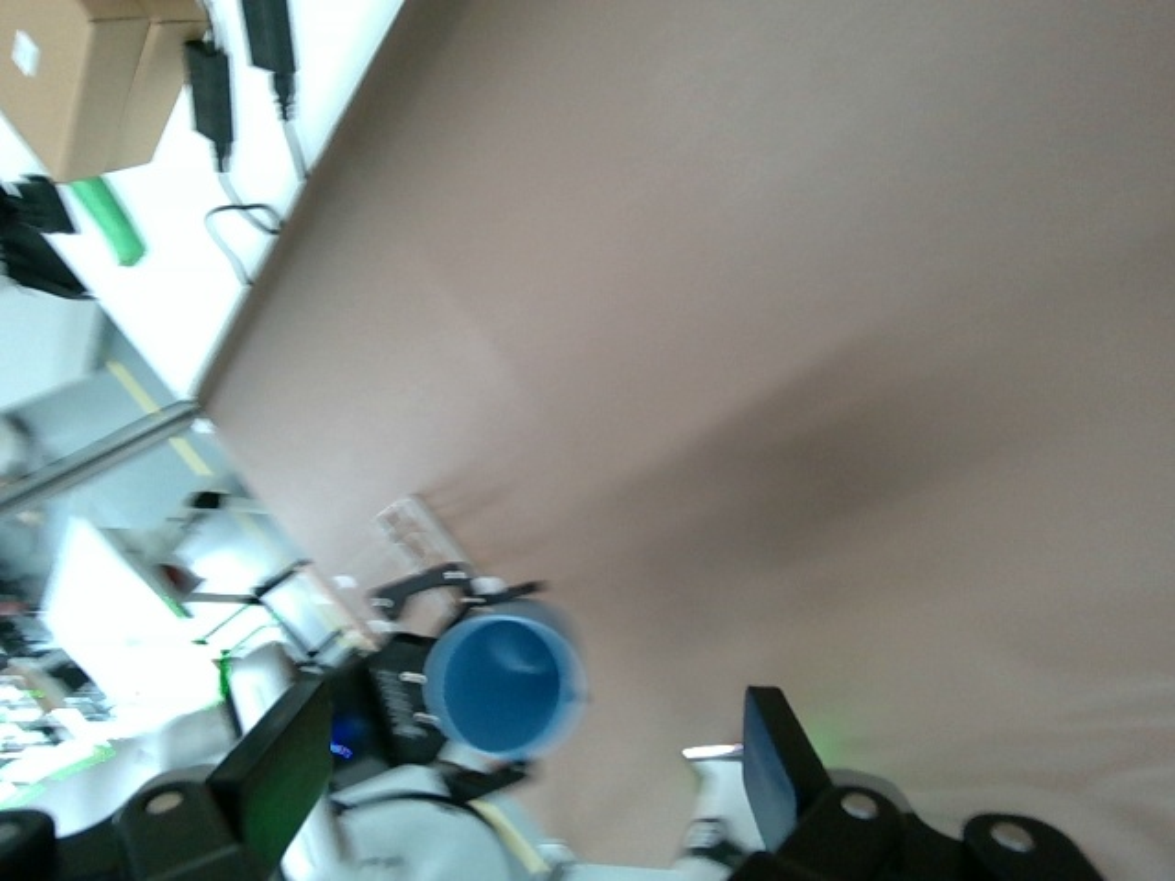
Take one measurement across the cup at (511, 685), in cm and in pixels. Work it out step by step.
Real size ≈ 8.5 cm
Opposite edges: (428, 654), (577, 711)
Size in pixels = √((577 − 428)² + (711 − 654)²) = 160 px
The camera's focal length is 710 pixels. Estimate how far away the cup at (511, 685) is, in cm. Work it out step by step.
Distance = focal length × real size ÷ size in pixels = 710 × 8.5 ÷ 160 = 37.7 cm
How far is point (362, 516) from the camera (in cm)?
119.9
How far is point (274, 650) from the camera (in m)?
0.46
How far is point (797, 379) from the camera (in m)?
0.65
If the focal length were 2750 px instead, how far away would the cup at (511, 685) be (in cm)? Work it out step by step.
Distance = focal length × real size ÷ size in pixels = 2750 × 8.5 ÷ 160 = 146.1 cm
